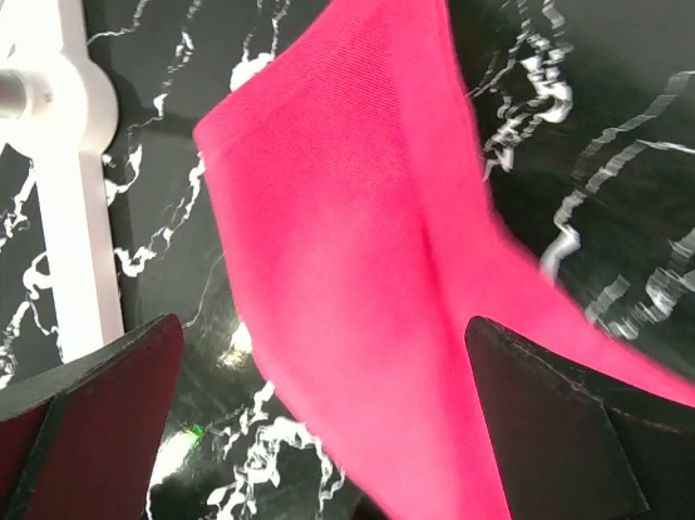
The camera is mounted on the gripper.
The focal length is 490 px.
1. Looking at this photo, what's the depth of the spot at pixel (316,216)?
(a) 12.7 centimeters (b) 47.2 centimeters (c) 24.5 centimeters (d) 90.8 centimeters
(c) 24.5 centimeters
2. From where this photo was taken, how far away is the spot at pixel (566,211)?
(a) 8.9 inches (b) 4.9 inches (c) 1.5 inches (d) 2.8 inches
(a) 8.9 inches
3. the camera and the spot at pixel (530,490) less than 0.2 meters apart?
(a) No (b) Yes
(b) Yes
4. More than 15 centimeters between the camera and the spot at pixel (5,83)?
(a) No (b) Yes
(b) Yes
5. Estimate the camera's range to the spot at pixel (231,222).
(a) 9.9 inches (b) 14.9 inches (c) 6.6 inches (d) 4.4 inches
(a) 9.9 inches
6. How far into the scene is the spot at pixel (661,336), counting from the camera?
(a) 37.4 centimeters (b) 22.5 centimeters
(b) 22.5 centimeters
